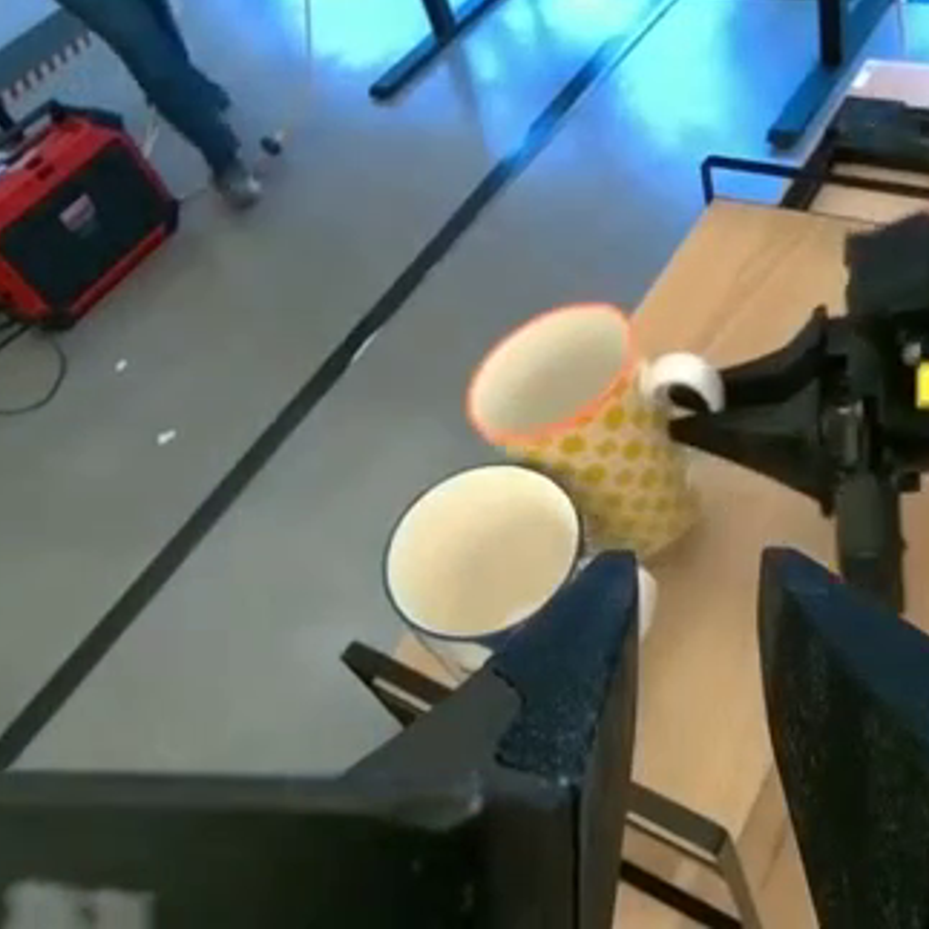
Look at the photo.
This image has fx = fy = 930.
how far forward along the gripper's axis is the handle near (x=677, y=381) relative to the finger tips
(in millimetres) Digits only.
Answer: 287
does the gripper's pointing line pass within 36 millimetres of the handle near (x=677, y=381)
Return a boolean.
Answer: false
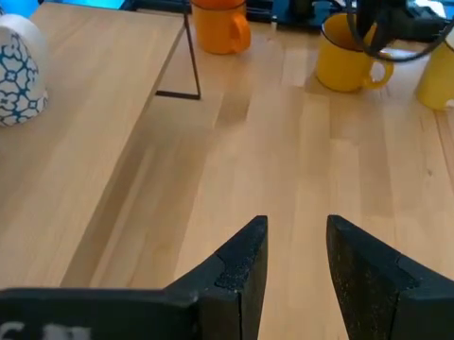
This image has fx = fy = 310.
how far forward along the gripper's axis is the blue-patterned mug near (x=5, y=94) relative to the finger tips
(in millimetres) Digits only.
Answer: 177
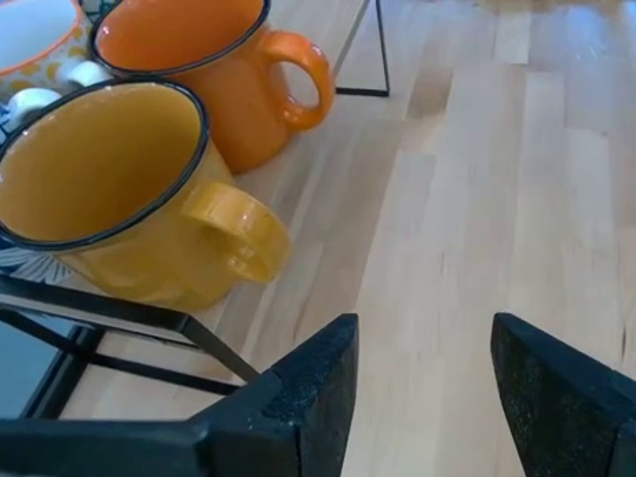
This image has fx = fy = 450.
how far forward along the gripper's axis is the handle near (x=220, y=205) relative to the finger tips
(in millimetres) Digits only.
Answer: 105
